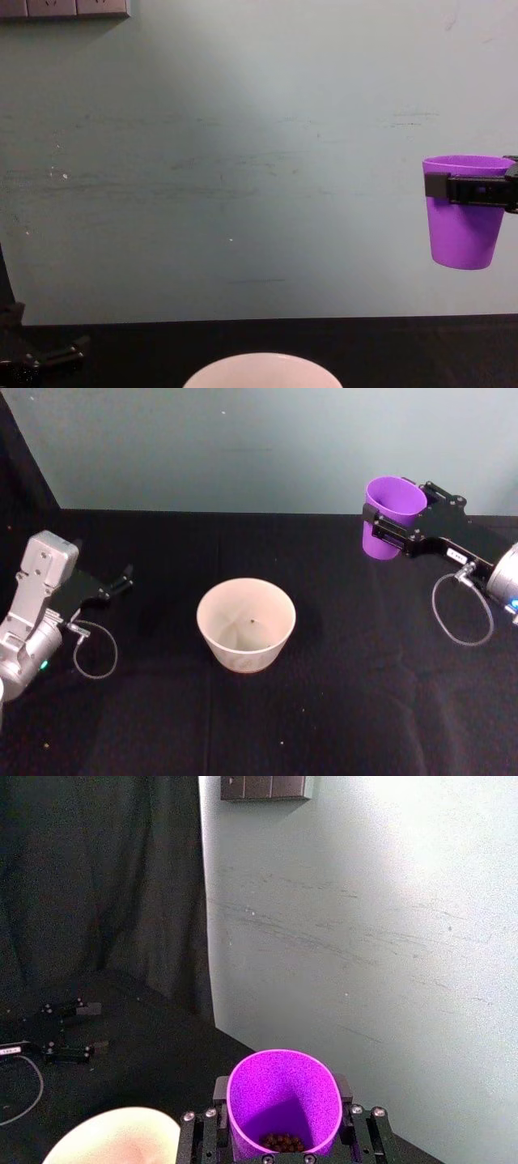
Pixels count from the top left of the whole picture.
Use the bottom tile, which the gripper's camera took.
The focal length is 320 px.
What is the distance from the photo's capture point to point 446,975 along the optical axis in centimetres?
62.7

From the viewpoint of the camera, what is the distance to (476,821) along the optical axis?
1.757 feet

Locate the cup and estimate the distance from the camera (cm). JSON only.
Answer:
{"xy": [280, 1094], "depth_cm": 16.3}

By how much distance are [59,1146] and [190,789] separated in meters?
0.847

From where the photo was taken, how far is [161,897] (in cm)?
93.9

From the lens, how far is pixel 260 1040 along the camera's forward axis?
40.87 inches

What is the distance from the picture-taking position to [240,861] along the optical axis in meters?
0.900

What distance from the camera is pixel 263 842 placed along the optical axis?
32.84 inches

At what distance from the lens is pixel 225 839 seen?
0.915 meters

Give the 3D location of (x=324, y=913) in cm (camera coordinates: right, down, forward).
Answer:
(15.8, -13.8, 76.8)

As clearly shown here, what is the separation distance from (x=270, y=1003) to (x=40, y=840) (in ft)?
2.309

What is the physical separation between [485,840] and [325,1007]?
0.482 meters

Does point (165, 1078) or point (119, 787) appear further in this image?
point (119, 787)

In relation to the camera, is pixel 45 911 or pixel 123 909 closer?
pixel 45 911

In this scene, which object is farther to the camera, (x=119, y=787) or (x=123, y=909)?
(x=123, y=909)

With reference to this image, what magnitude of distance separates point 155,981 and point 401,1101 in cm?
77.0

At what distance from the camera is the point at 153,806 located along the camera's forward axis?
0.843 meters

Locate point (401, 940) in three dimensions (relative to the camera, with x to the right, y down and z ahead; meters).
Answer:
(0.300, -0.064, 0.665)
